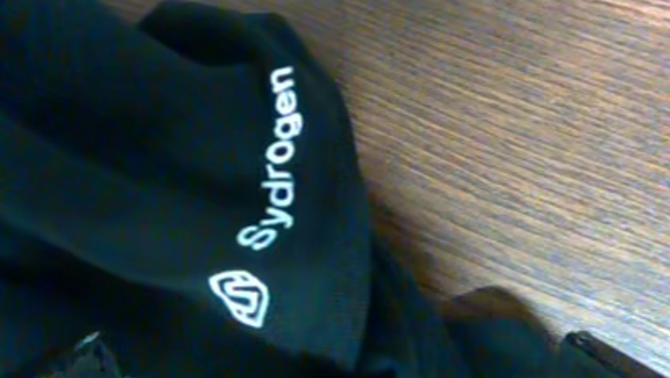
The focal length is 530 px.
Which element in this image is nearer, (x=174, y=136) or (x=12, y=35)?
(x=174, y=136)

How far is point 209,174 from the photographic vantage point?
14.9 cm

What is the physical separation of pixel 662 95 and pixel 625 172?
2.6 cm

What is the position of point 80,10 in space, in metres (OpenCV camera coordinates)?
(-0.087, -0.061, 0.176)

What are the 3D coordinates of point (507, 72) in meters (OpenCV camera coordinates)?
(0.056, -0.038, 0.172)

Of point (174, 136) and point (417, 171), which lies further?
point (417, 171)

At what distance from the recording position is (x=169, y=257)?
5.72 inches

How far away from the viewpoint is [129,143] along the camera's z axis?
6.20 inches

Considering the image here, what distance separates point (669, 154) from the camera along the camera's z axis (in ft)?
0.531

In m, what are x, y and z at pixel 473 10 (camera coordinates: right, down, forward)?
(0.046, -0.059, 0.173)

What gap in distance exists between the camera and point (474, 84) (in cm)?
17.4

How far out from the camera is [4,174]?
0.155 meters

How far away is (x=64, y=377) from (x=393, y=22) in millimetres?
144

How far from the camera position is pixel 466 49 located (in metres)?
0.174

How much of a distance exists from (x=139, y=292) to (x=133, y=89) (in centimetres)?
6.2

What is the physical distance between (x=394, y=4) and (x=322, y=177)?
0.074 meters

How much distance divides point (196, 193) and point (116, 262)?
3.0cm

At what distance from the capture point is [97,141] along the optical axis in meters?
0.161

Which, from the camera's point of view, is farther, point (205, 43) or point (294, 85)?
point (205, 43)

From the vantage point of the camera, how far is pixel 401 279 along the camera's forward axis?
170 millimetres

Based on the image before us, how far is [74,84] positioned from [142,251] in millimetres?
63
